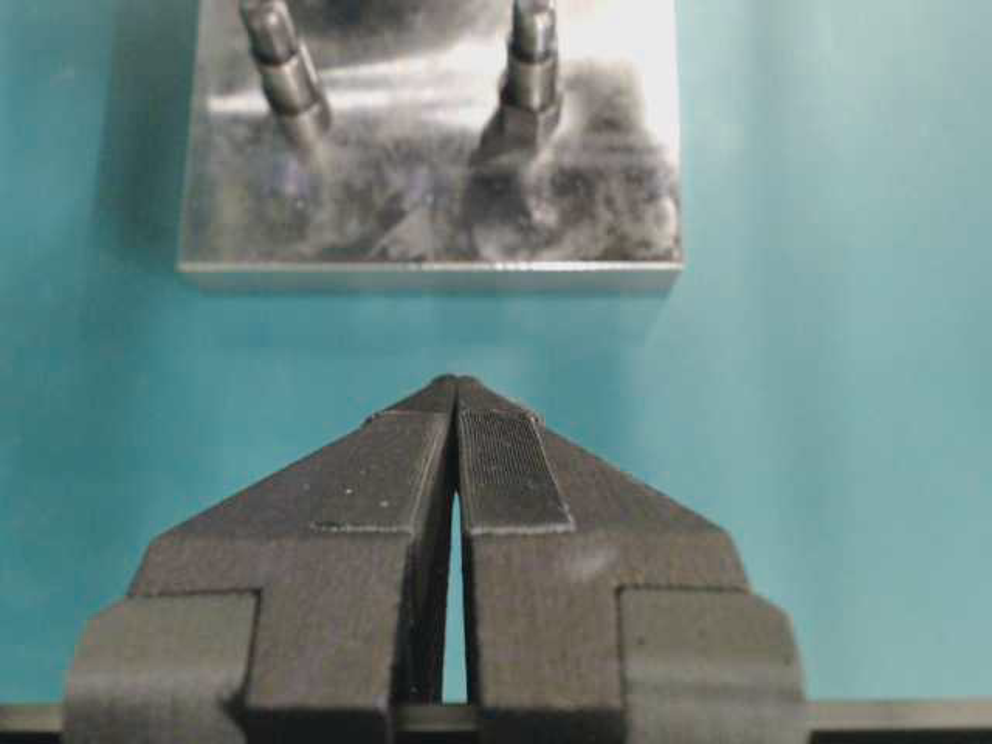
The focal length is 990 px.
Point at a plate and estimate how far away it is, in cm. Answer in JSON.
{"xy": [436, 233], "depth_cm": 29.6}
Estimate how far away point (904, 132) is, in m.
0.323
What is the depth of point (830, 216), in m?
0.317
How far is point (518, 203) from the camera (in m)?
0.297
